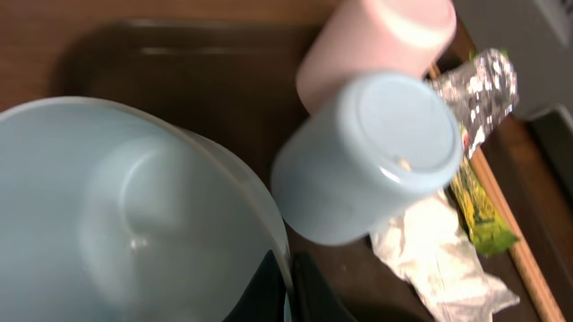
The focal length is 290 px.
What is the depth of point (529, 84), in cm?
25.0
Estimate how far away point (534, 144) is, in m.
0.259
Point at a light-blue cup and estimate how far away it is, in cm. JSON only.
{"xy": [371, 156], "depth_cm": 10.7}
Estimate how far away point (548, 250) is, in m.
0.214
